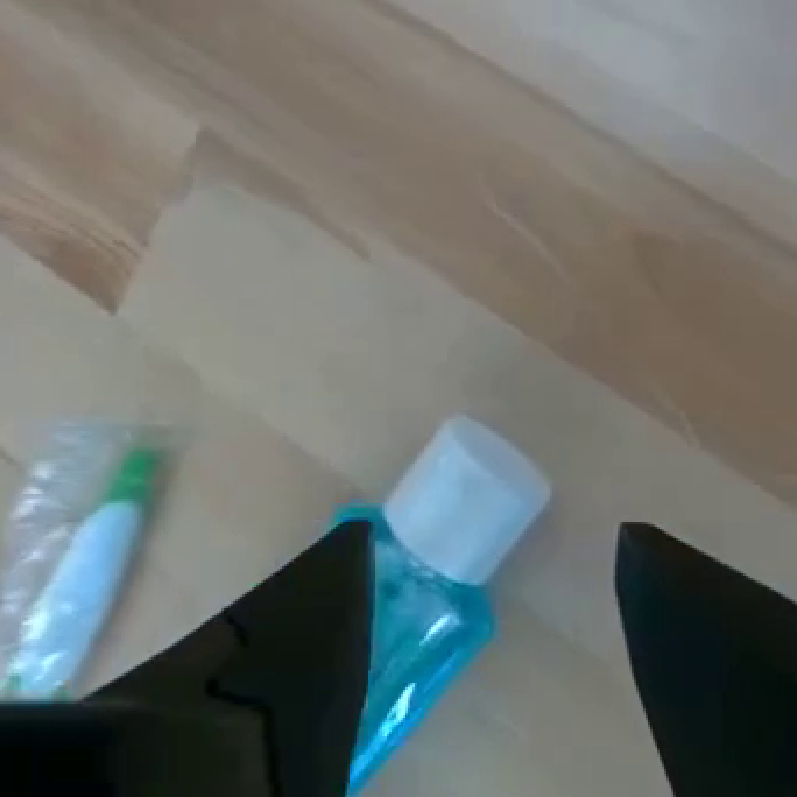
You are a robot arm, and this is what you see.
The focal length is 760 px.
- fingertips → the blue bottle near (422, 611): 42 millimetres
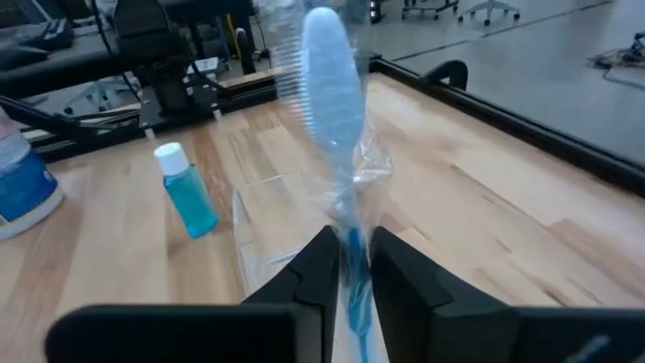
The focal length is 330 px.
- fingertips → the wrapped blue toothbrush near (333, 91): 48 millimetres
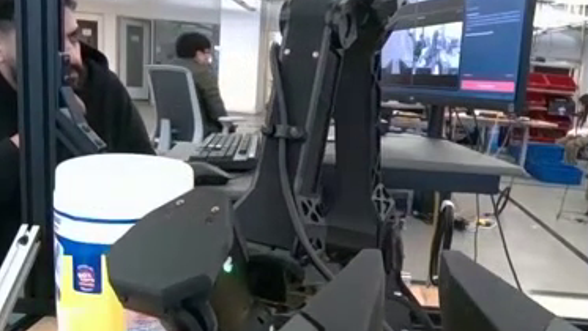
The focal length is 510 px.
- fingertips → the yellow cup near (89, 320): 370 millimetres
